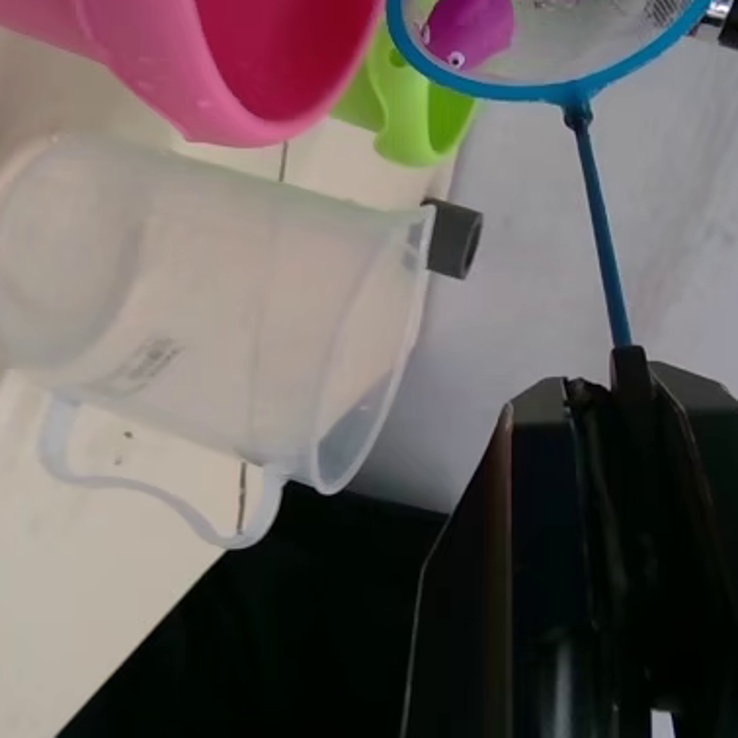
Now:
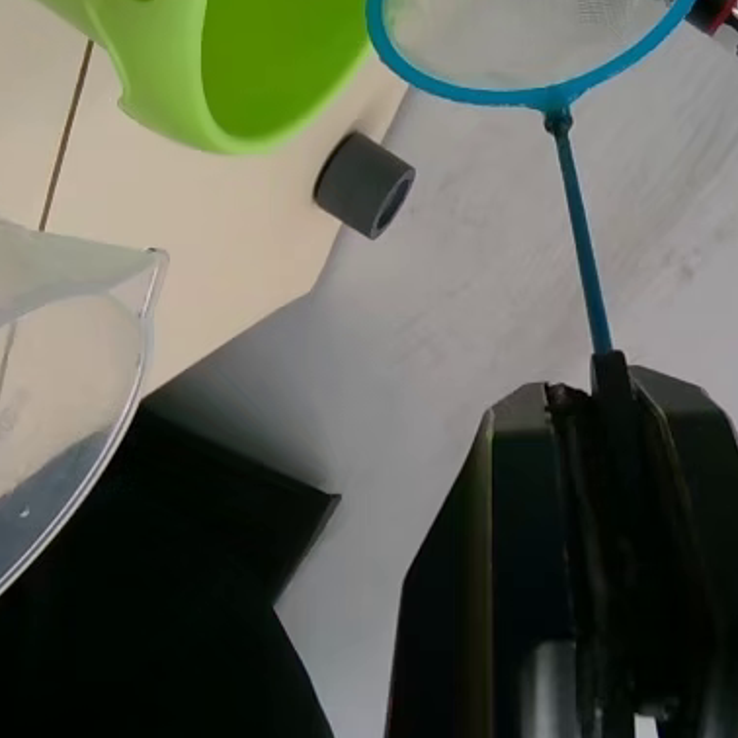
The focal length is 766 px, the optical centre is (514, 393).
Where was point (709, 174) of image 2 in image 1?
[720, 150]
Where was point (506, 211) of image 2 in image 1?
[561, 229]
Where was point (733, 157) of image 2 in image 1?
[735, 131]
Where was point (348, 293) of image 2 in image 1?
[447, 335]
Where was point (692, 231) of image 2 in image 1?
[718, 200]
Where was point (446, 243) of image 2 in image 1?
[518, 270]
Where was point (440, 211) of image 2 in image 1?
[507, 245]
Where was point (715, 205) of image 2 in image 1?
[732, 174]
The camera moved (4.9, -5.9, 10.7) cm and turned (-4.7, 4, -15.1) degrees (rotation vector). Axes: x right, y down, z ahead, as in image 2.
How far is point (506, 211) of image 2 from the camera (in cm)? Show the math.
Match in image 1: (561, 229)
Lens distortion: small
Without the rotation = (561, 229) rotated by (4.7, -4, 15.1) degrees = (559, 175)
Shift in x = 559 - 506 = 53 px
Pixels from centre = 559 - 514 = 45 px
Depth = (focal length * move right - pixels from centre * move ahead) / shift = (766 * 4.9 - 45 * 10.7) / 53 = (3753.4 - 481.5) / 53 = 3271.9 / 53 = 61.7 cm
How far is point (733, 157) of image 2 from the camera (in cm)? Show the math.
Match in image 1: (735, 131)
Lens distortion: small
Without the rotation = (735, 131) rotated by (4.7, -4, 15.1) degrees = (753, 127)
Shift in y = 127 - 157 = -30 px
Pixels from centre = 127 - 393 = -266 px
Depth = (focal length * move down - pixels from centre * move ahead) / shift = (766 * (-5.9) - (-266) * 10.7) / (-30) = (-4519.4 - (-2846.2)) / (-30) = -1673.2 / (-30) = 55.8 cm
